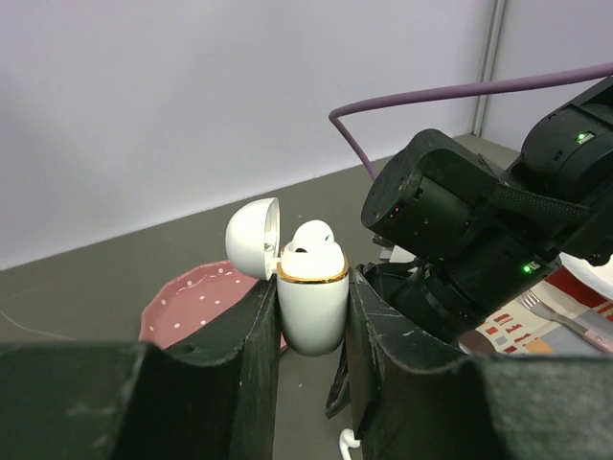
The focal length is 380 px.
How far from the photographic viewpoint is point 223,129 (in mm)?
686

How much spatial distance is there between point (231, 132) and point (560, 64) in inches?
27.08

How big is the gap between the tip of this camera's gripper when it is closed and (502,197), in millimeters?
120

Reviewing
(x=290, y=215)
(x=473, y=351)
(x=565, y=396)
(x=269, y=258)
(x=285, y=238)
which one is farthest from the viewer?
(x=290, y=215)

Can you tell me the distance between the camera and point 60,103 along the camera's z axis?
54.9cm

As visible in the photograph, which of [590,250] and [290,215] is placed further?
[290,215]

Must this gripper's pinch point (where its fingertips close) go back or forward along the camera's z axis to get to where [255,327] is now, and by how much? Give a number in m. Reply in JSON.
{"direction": "back", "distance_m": 0.060}

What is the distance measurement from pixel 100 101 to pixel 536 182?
0.604 metres

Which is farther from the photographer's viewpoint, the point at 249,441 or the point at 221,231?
the point at 221,231

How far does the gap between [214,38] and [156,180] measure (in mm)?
261

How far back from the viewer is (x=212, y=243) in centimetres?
61.3

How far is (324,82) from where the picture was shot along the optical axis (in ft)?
2.421

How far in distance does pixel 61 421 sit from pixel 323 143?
79.8cm

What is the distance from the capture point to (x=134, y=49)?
0.562 m

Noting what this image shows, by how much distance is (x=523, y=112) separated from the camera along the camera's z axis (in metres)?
0.870

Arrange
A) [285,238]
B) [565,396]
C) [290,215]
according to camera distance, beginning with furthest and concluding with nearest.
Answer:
[290,215] > [285,238] > [565,396]

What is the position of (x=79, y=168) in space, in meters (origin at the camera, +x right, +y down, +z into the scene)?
(-0.376, -0.101, 0.601)

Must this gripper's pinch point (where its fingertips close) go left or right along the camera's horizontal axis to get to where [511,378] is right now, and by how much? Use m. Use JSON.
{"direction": "right", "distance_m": 0.017}

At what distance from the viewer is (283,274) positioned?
4.51 inches

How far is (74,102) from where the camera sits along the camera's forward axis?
55.6 cm

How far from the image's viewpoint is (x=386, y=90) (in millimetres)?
816

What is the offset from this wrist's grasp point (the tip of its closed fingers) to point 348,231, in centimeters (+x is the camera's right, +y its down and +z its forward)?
(6.0, -1.8, 46.9)

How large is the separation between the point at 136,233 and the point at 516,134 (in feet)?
2.875

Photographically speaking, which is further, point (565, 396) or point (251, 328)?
point (251, 328)

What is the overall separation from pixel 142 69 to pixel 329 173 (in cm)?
42.3

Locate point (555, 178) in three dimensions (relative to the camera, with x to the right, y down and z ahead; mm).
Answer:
(132, -28, 201)

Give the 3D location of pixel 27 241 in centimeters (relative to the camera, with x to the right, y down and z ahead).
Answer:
(-47.1, 1.9, 61.3)
